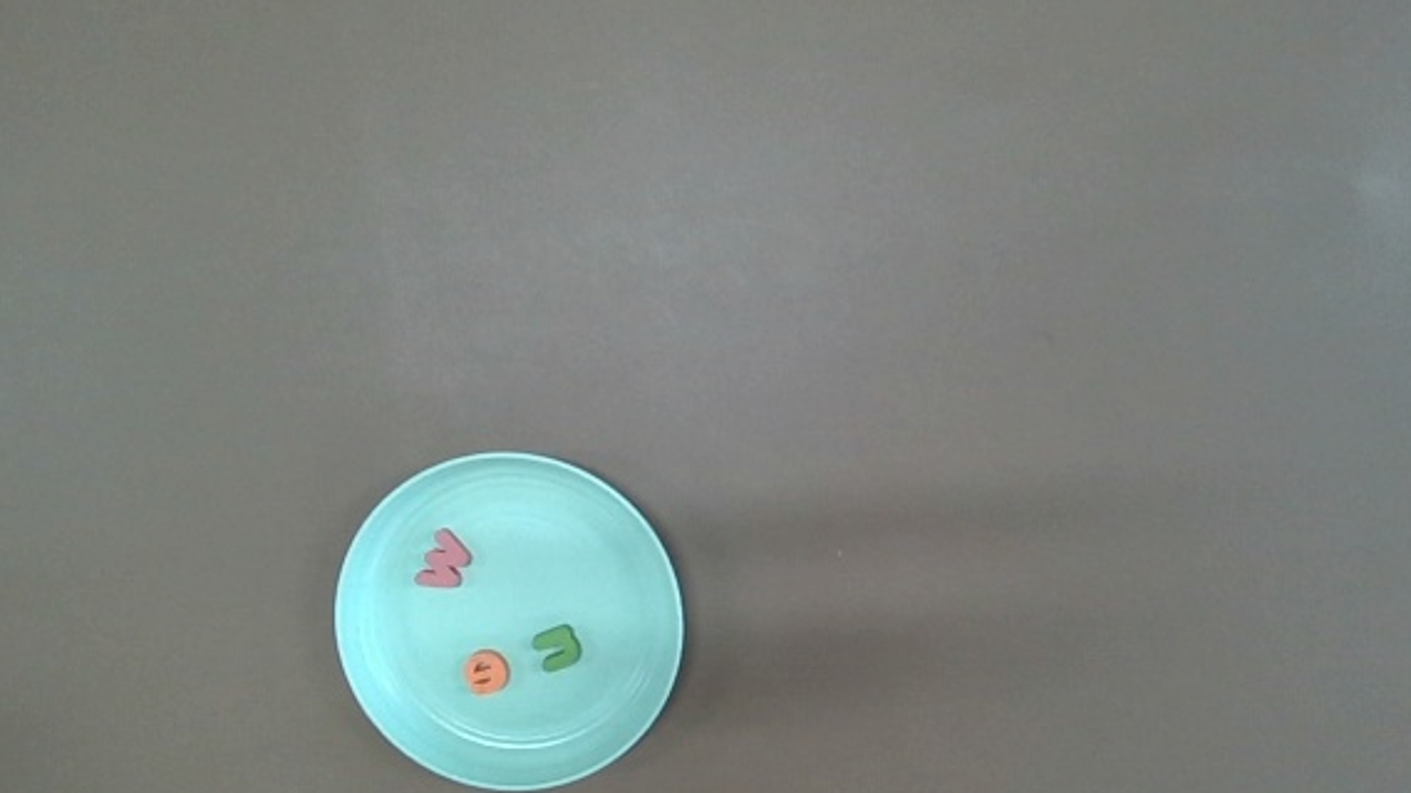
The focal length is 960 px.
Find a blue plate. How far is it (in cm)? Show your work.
Position in the image: (509, 608)
Opposite edges: (336, 622), (683, 622)
Span in the image = 683 − 336 = 347 px
Actual span ≈ 19.9 cm
Distance from the camera = focal length × actual span ÷ span in the image = 960 × 19.9 ÷ 347 = 55.1 cm
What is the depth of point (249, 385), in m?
0.552
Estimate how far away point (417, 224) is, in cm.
53.5
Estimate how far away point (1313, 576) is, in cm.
55.0
